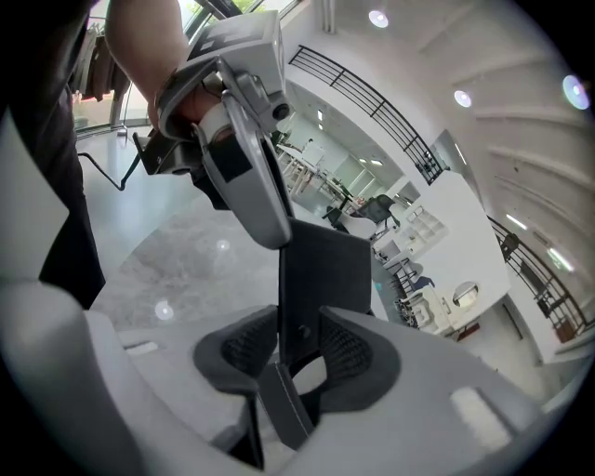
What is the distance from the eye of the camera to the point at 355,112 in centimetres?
310.5

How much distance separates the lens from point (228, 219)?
311 millimetres

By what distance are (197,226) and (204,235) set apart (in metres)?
0.03

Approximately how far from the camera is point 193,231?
23.6 centimetres

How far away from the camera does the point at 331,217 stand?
1.60 meters

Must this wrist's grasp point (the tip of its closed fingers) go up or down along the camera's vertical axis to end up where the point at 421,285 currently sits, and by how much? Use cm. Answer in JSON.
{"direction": "down", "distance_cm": 107.4}

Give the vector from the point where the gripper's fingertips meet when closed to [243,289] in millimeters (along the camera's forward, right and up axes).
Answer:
(120, -90, -40)

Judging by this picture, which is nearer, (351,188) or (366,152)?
(366,152)

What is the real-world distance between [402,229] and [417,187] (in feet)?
5.66

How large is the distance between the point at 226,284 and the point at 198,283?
4.6cm

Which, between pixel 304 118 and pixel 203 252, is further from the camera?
pixel 304 118

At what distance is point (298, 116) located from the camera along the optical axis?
4.78 metres

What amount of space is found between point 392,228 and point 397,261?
4.544 ft

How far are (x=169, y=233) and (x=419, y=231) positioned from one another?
4.83 m

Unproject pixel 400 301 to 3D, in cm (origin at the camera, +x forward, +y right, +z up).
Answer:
(242.8, 216.5, -139.0)

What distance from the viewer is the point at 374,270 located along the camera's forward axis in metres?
2.86

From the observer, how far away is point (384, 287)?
2.55 metres

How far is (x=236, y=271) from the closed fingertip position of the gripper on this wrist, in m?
0.17

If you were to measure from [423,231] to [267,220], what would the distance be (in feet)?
15.38

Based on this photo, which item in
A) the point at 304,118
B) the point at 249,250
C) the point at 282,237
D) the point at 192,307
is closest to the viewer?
the point at 282,237

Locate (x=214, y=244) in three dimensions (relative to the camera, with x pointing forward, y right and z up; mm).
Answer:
(249, -164, -15)

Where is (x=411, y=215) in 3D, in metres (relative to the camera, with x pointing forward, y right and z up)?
(3.707, 3.587, 0.676)

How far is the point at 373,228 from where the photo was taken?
1354mm

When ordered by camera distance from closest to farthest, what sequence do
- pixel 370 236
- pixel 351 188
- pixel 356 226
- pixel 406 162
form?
pixel 370 236 < pixel 356 226 < pixel 406 162 < pixel 351 188

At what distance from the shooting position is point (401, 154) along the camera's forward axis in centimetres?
349.4

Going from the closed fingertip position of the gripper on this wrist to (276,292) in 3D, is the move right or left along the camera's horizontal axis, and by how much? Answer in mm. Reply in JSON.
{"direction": "left", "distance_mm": 36}

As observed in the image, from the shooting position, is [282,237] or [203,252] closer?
[282,237]
